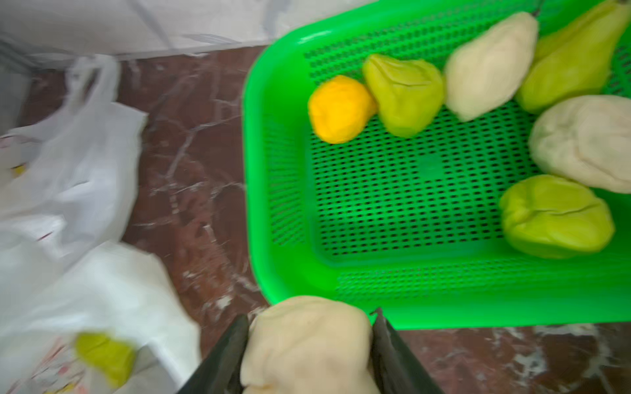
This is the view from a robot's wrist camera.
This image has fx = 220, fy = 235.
Q1. What's the depth of the surface at (x=48, y=125) in this frame? Use a full sentence.
A1. From where the picture was taken, the surface at (x=48, y=125) is about 0.37 m away.

Q2. I'd like the distance from the camera to the surface at (x=103, y=319). Use a full sentence.
A2. From where the picture was taken, the surface at (x=103, y=319) is about 0.27 m away.

Q3. is the surface at (x=446, y=131) closer than 0.56 m to the camera
A3. Yes.

